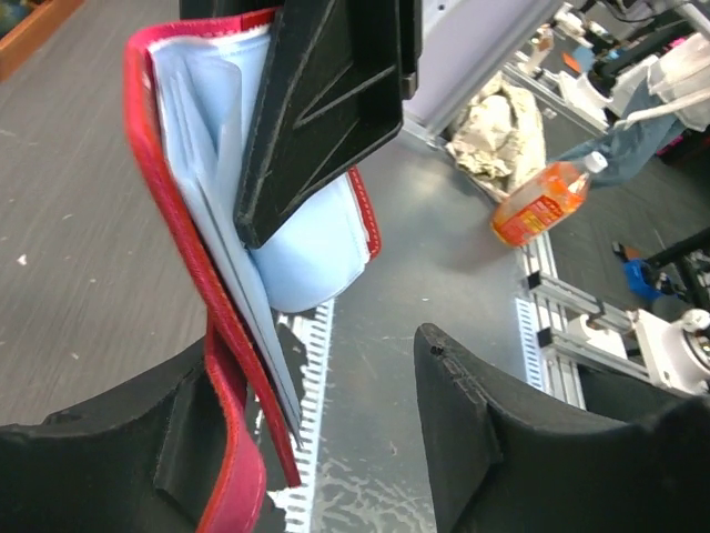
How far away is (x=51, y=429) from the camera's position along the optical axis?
6.2 cm

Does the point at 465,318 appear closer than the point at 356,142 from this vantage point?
No

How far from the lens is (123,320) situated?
0.458m

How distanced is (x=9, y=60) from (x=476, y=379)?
62.1 cm

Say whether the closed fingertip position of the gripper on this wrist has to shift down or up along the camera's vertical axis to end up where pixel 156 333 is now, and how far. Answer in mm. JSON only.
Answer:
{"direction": "down", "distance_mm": 48}

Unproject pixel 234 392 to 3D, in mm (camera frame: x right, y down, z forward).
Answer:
(-31, 33, 122)

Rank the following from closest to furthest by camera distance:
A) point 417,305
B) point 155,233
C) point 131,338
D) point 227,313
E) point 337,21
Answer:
point 227,313 < point 337,21 < point 131,338 < point 155,233 < point 417,305

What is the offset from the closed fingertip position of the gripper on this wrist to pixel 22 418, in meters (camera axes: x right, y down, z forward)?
(-0.264, 0.105, 0.228)

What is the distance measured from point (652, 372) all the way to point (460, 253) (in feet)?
1.395

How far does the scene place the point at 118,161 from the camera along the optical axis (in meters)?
0.541

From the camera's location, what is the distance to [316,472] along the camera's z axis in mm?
486

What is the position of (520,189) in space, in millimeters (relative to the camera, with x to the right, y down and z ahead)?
(292, -136, 856)

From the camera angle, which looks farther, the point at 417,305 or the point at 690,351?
the point at 690,351

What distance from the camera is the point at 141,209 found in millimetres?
528

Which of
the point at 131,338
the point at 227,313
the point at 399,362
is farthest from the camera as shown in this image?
the point at 399,362

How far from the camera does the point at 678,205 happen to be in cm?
432.3

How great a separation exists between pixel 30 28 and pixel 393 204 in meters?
0.521

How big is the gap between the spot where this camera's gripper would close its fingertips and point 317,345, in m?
0.421

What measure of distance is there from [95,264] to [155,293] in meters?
0.064

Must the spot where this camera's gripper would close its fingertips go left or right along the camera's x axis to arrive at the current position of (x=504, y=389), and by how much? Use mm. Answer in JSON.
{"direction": "right", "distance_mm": 36}

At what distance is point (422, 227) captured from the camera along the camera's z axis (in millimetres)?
779

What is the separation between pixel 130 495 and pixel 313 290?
0.342 feet

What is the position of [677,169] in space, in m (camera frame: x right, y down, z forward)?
(3.182, -0.959, 4.823)

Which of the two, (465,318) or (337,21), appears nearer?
(337,21)

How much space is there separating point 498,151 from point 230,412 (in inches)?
35.84

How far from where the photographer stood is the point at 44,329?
417 millimetres

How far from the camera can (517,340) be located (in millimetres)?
767
